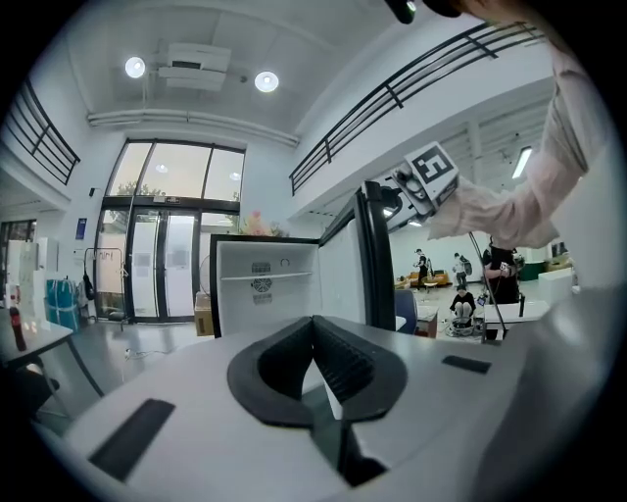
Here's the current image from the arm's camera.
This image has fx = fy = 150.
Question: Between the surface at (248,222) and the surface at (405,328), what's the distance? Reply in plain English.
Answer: 1.31 m

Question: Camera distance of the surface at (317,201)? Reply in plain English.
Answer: The depth is 3.28 m.

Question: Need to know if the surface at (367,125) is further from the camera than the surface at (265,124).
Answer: no

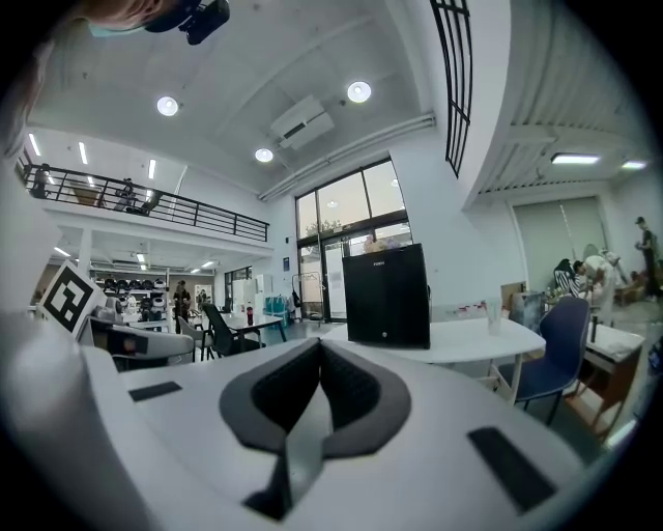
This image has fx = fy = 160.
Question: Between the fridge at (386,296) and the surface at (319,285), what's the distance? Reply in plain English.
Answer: 4.01 m

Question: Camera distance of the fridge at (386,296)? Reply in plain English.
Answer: The depth is 0.71 m.

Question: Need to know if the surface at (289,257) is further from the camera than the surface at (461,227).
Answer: yes

